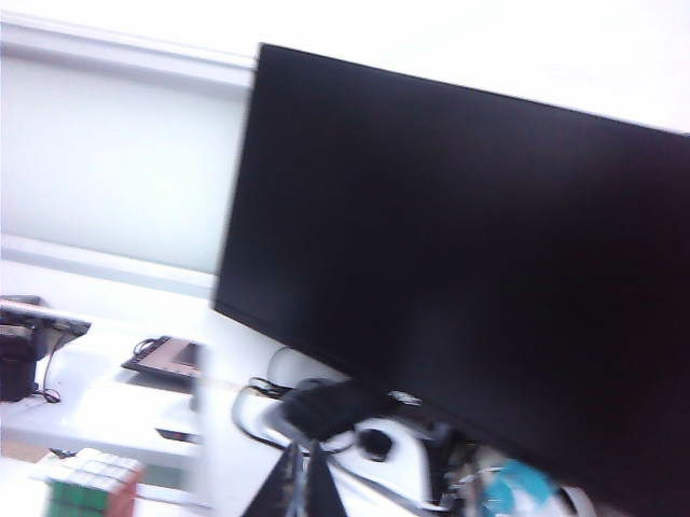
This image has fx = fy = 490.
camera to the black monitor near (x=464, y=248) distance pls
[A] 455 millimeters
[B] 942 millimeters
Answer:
A
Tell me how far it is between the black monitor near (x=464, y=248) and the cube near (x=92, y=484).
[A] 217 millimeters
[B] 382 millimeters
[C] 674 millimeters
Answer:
B
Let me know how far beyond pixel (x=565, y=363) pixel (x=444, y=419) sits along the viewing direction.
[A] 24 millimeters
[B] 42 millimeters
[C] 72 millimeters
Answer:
C
